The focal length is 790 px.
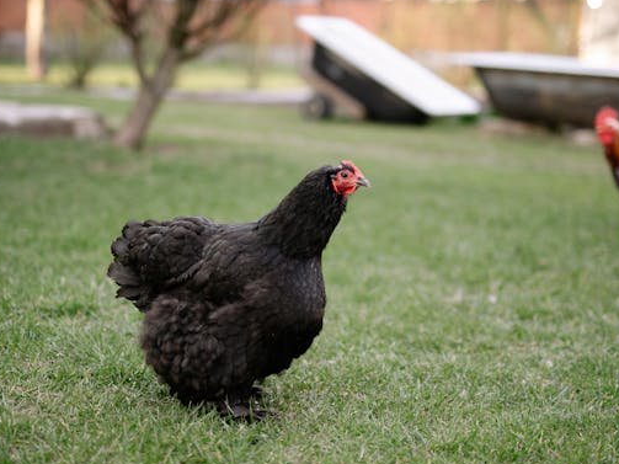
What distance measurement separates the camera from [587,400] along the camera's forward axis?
3720 mm

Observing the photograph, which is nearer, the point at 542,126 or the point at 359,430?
the point at 359,430

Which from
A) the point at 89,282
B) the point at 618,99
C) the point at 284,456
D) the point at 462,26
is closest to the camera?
the point at 284,456

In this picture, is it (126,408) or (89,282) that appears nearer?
(126,408)

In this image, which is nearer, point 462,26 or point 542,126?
point 542,126

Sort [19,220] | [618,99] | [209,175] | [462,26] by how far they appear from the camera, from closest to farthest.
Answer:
[19,220]
[209,175]
[618,99]
[462,26]

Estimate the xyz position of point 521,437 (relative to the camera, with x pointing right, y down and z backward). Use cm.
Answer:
(87, 84, -324)

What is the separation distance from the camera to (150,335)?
3.25 m

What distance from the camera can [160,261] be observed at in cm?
330

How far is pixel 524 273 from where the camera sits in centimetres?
578

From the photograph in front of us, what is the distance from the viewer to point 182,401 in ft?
11.0

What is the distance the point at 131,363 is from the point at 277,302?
1.02 meters

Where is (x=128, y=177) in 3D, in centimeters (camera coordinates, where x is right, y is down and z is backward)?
(-190, -57, -820)

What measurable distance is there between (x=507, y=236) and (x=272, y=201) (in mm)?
2189

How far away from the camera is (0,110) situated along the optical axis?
10668mm

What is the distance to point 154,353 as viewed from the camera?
10.6ft

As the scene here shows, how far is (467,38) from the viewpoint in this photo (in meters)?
20.2

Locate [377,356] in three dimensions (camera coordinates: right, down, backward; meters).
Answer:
(0.35, 0.64, -4.08)

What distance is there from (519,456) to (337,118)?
13027mm

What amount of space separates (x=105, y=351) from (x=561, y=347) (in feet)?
8.09

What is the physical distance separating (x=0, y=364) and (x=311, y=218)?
1624 millimetres

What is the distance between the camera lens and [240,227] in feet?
11.1

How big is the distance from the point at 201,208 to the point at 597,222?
3.71 metres
